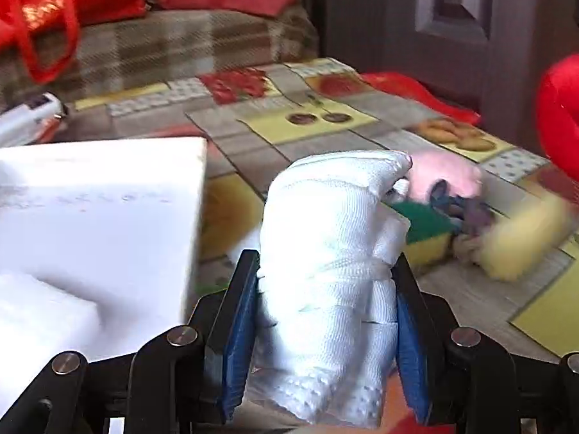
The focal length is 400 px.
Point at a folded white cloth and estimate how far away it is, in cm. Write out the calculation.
Pixel: (333, 263)
Opposite edges: (260, 279), (394, 292)
Span in pixels = √((394 − 260)² + (292 − 279)²) = 135 px
Physical span ≈ 3.4 cm
Depth = focal length × physical span / span in pixels = 400 × 3.4 / 135 = 10.1 cm
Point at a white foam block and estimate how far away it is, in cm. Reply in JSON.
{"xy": [31, 315], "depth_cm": 16.3}
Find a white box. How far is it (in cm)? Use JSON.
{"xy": [70, 193], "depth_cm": 31.8}
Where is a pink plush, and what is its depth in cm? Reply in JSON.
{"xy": [445, 177], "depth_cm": 30.2}
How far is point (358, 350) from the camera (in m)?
0.085
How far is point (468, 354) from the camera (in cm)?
7.1
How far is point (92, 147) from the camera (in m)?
0.330
